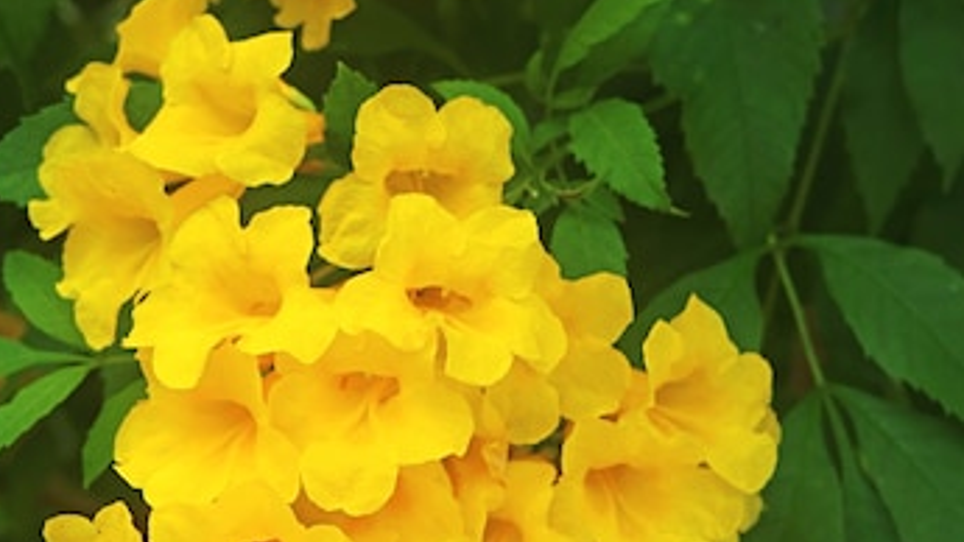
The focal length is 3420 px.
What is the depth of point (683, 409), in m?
0.678
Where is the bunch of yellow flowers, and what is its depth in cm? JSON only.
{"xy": [359, 453], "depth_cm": 62.7}
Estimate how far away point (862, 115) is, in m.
0.788
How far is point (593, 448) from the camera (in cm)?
65.8
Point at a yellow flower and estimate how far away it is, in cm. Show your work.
Pixel: (233, 291)
Edge pixels: (132, 345), (311, 250)
Apparent span = √((311 − 132)² + (345 − 250)²) = 203 px
Real span ≈ 3.8 cm
Depth = focal length × real span / apparent span = 3420 × 3.8 / 203 = 64.0 cm
